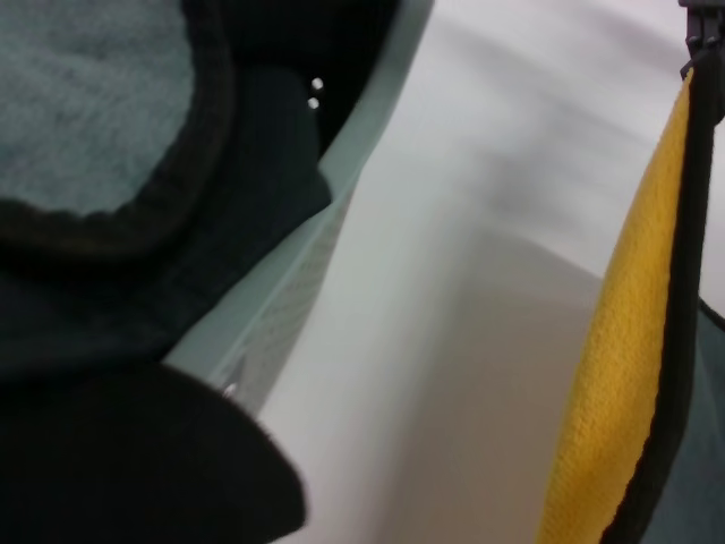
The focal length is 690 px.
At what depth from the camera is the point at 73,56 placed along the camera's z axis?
161mm

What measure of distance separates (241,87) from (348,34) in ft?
0.170

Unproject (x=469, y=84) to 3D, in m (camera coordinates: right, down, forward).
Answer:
(0.081, -0.135, 0.490)

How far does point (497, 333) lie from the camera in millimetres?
359

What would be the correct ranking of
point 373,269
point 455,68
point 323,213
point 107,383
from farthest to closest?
point 455,68 → point 373,269 → point 323,213 → point 107,383

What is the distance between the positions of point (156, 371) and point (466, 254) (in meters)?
0.293

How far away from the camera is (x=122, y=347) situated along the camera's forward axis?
0.109 meters

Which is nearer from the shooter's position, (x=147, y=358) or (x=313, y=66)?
(x=147, y=358)

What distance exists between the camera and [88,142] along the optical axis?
0.137 m

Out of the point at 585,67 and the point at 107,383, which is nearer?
the point at 107,383

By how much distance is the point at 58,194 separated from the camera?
0.120 m

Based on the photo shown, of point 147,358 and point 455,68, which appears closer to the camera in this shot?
point 147,358

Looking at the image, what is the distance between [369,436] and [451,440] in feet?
0.125

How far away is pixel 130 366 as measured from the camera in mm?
112

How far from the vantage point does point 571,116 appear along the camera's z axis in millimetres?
490

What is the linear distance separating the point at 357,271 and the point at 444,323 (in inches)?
2.09

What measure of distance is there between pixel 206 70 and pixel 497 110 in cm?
34.5

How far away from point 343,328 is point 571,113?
0.855 feet

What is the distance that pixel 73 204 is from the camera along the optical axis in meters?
0.120

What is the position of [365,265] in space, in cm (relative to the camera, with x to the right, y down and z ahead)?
(0.6, -0.5, 36.8)

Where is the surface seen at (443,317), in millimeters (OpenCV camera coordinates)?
(46, 22, 358)

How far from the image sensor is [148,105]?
5.97 inches

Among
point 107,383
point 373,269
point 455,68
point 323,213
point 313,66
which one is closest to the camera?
point 107,383
